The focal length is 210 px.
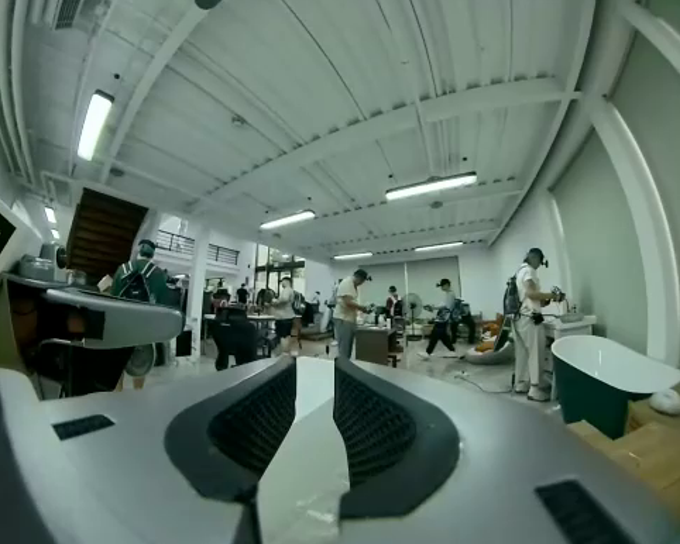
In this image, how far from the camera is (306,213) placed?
3341 mm

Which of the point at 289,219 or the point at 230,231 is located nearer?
the point at 289,219

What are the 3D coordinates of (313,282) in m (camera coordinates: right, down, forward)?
(-0.644, 0.269, 5.258)

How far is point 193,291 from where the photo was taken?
341.0cm

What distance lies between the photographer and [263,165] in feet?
8.20

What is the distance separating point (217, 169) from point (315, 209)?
1921 millimetres

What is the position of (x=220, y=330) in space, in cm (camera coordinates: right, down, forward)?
(-107.8, 55.7, 174.7)

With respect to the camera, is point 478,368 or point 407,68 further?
point 478,368

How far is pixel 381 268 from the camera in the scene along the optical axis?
561.6cm

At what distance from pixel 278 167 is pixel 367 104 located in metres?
1.28

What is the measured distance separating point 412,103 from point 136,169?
338.2 cm

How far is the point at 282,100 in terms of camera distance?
158.1cm

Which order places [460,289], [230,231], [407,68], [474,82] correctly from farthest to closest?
1. [460,289]
2. [230,231]
3. [474,82]
4. [407,68]

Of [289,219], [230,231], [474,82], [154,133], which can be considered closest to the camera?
[474,82]

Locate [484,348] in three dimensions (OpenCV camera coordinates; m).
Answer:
(2.556, 1.372, 3.365)

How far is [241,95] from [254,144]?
70.7cm

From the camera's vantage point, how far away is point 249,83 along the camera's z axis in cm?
133.4

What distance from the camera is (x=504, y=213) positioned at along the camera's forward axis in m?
3.88

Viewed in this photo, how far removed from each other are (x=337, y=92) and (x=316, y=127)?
1.624 feet

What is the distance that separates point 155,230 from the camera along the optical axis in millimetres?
3009

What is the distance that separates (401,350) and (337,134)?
2.95m

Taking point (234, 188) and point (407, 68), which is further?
point (234, 188)

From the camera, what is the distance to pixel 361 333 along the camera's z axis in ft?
9.76
